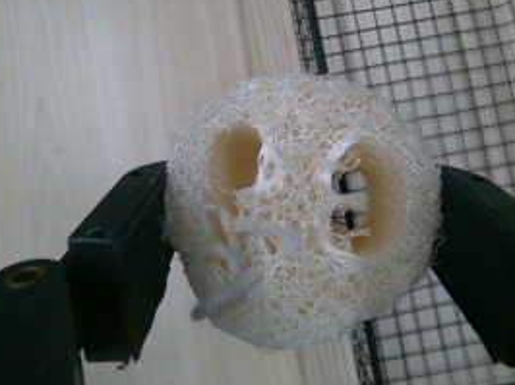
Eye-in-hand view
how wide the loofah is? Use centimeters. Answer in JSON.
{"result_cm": 5.6}
